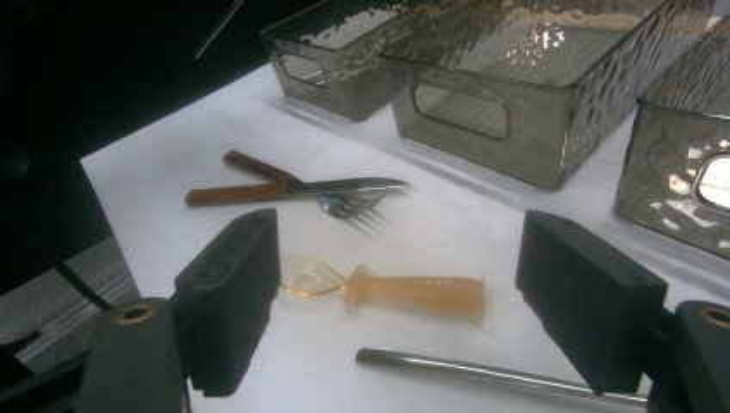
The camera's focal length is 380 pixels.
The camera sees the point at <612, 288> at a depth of 7 cm.
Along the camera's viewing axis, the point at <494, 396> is 17 cm out.
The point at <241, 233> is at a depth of 8 cm.
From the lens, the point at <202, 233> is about 31 cm away.
